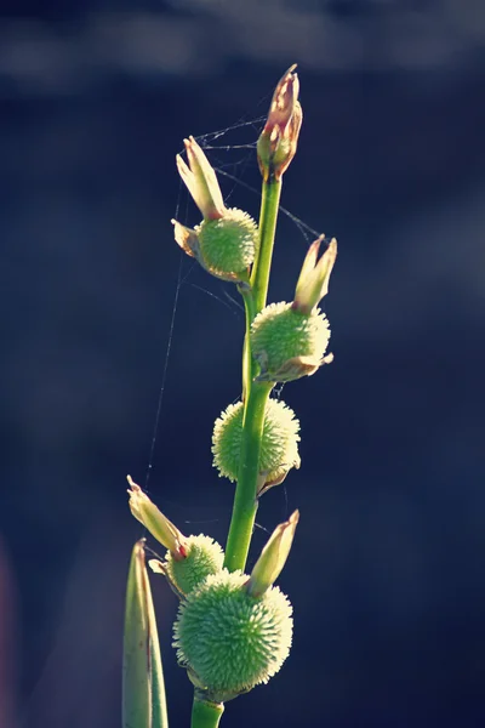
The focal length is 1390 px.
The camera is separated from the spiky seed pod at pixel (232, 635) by 11.5 inches.
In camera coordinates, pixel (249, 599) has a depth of 11.5 inches.
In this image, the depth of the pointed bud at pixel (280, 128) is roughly 11.5 inches.
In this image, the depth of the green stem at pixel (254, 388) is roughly 11.4 inches.
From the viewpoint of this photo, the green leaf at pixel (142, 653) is 11.5 inches away.
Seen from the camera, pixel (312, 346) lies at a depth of 11.5 inches.
